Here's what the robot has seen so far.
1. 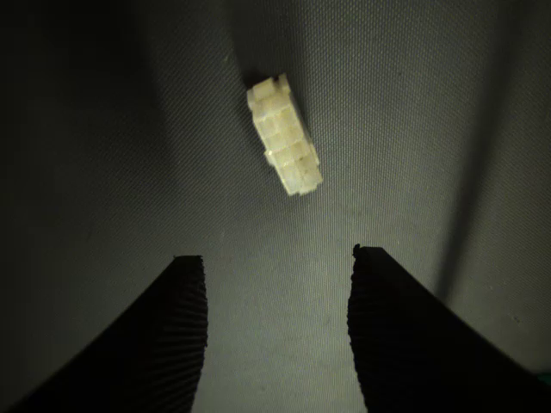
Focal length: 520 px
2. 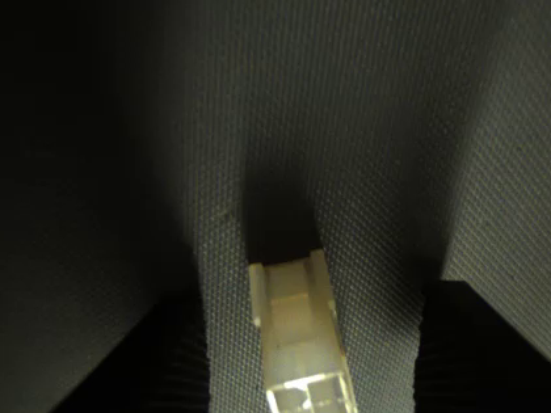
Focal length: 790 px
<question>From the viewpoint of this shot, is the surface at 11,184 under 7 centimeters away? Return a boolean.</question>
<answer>False</answer>
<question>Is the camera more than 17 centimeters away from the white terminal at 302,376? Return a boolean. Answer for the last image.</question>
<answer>False</answer>
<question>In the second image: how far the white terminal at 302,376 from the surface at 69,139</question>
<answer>Best guess: 4.6 centimeters.</answer>
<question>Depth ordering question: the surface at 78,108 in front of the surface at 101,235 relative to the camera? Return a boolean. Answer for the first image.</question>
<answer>True</answer>
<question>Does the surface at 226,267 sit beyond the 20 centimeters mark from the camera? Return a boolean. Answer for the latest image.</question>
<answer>False</answer>
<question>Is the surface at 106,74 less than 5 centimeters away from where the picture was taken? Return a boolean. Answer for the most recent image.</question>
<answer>False</answer>
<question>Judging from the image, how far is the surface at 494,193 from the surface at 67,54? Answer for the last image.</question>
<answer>~6.8 centimeters</answer>
